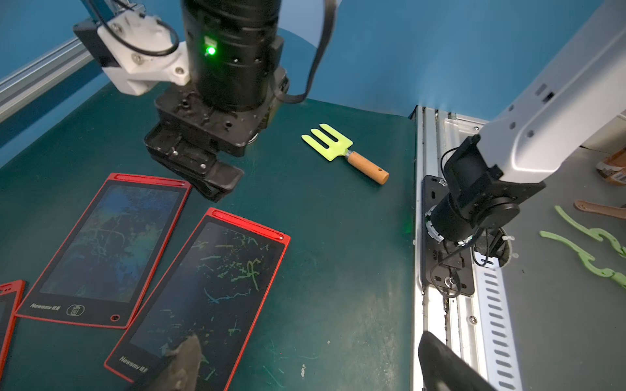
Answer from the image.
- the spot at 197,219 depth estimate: 0.34 m
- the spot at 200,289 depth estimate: 0.29 m
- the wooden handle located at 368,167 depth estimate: 0.38 m
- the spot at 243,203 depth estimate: 0.36 m
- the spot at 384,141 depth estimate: 0.45 m
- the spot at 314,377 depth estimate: 0.25 m
